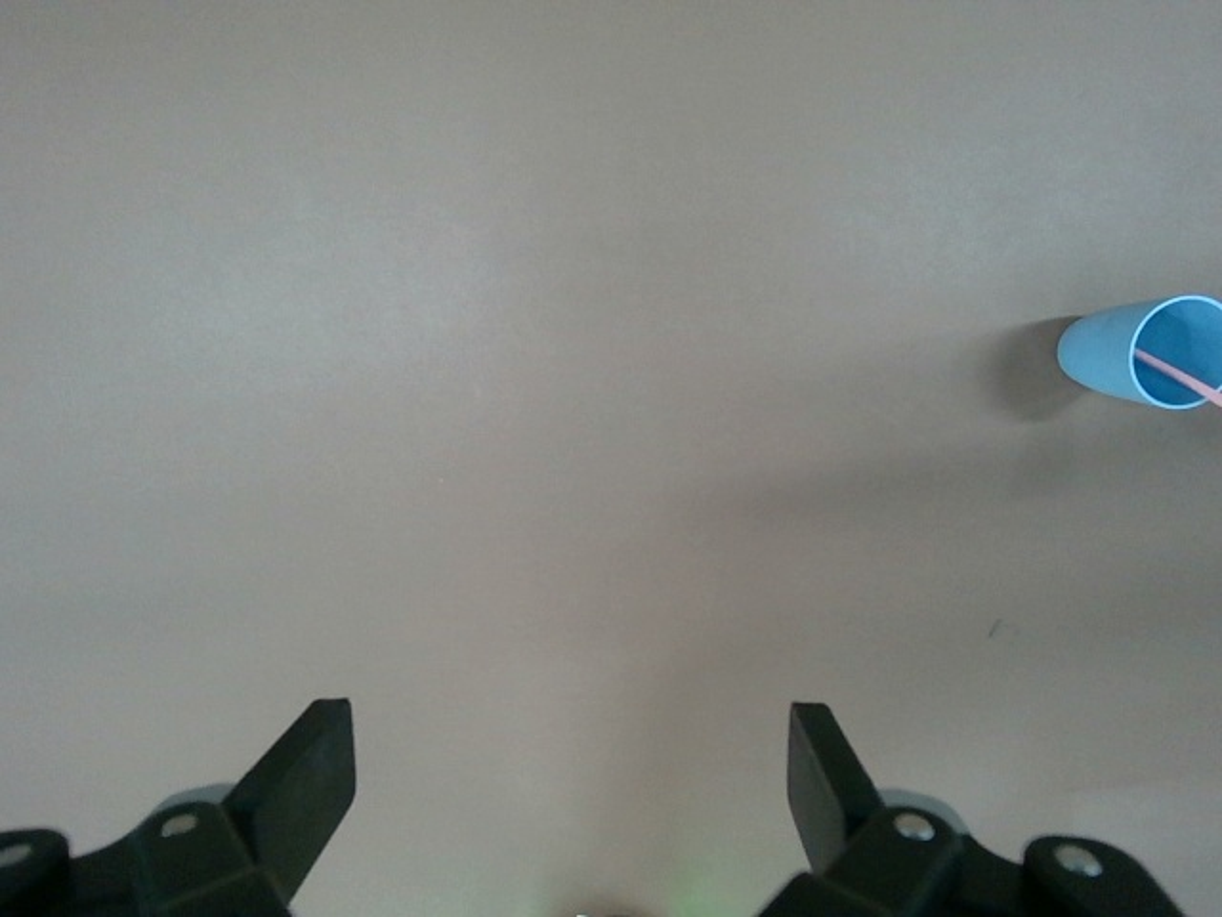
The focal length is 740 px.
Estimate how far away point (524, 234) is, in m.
0.577
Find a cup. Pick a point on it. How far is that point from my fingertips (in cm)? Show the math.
Where the fingertips would meet: pixel (570, 746), depth: about 16.4 cm
Cup: pixel (1121, 356), depth: about 51.5 cm
Ahead = object depth - fingertip depth = 51.5 - 16.4 = 35.1 cm
Right of the fingertips: about 36.5 cm
Down from the fingertips: about -14.0 cm
Total distance = sqrt(ahead^2 + right^2 + down^2) = sqrt(35.1^2 + 36.5^2 + (-14.0)^2) = 52.5 cm
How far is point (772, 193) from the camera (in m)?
0.575
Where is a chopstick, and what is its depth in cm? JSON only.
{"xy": [1180, 375], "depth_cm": 52.2}
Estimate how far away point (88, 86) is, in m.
0.552
